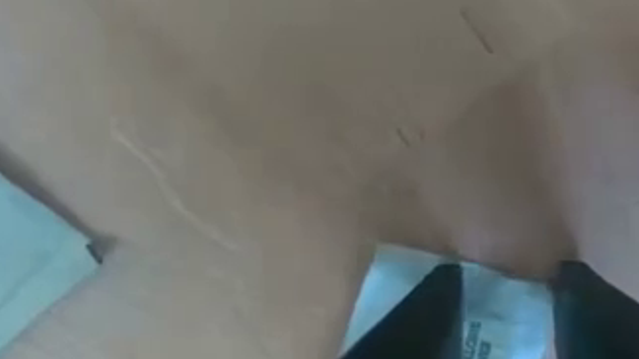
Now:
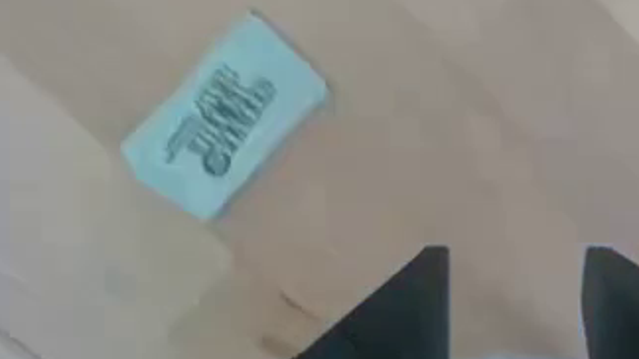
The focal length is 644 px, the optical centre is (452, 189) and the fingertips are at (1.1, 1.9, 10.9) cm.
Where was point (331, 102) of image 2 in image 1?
[110, 271]
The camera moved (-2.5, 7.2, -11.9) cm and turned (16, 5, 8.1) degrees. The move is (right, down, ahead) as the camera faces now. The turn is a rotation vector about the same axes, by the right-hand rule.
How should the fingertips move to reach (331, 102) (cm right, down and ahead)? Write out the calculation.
Match in image 1: (110, 271)
Lens distortion: small
Corrected for the turn = (110, 271) rotated by (-16, -5, -8.1) degrees = (28, 537)
Shift in y = 537 - 102 = 435 px
Pixels from centre = 537 - 189 = 348 px
Depth = (focal length × move down - pixels from centre × move ahead) / shift = (644 × 7.2 - 348 × (-11.9)) / 435 = (4636.8 - (-4141.2)) / 435 = 8778 / 435 = 20.2 cm
Right of the camera = (x - centre x) × depth / focal length = (331 - 452) × 20.2 / 644 = -3.8 cm
Down from the camera = (y - centre y) × depth / focal length = (102 - 189) × 20.2 / 644 = -2.7 cm
From the fingertips = (right, down, depth) - fingertips = (-3.8, -2.7, 20.2) - (1.1, 1.9, 10.9) = (-4.9, -4.6, 9.3) cm
Would closing now pinch that exact spot? no
